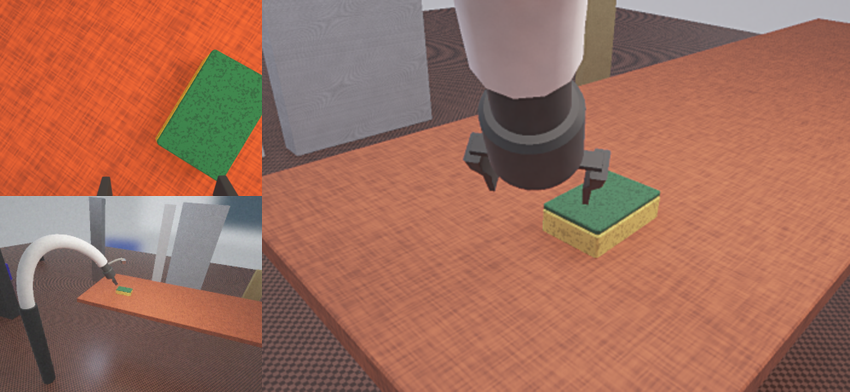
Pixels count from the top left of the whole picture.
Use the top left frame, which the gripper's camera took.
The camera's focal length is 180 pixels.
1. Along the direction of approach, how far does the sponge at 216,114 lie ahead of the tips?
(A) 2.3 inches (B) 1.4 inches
A
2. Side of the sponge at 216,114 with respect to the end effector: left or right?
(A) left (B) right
B
